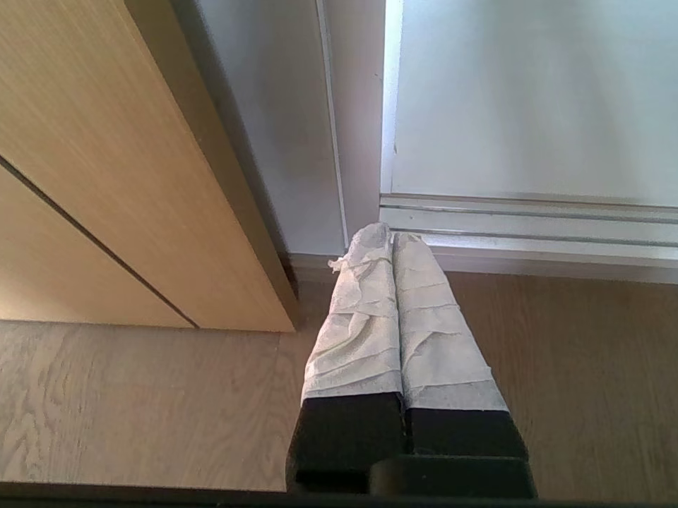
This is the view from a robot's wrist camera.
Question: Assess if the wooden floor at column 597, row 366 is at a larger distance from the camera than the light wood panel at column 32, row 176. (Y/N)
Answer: Y

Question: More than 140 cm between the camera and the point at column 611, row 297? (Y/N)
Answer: N

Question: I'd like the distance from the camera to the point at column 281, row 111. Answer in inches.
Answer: 17.7 in

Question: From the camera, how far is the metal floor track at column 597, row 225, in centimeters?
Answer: 74.1 cm

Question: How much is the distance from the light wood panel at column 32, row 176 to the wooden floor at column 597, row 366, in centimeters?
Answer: 76.8 cm

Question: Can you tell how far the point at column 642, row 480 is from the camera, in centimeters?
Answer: 64.4 cm

